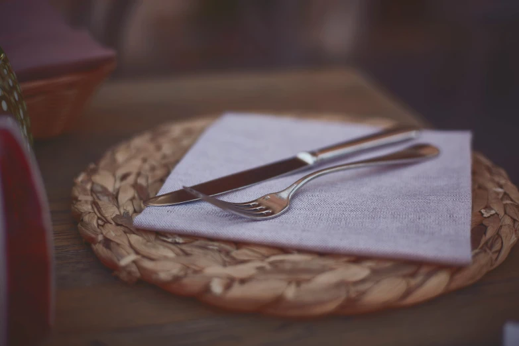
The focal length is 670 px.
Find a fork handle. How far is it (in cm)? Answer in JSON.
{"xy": [375, 161], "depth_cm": 50.4}
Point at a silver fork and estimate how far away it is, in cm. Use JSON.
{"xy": [285, 195], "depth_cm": 45.6}
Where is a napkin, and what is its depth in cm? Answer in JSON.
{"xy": [333, 198], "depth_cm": 46.5}
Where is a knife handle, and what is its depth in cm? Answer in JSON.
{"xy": [366, 143], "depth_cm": 54.1}
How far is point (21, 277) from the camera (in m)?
0.36
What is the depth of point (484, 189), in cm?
48.6
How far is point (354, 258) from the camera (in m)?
0.41
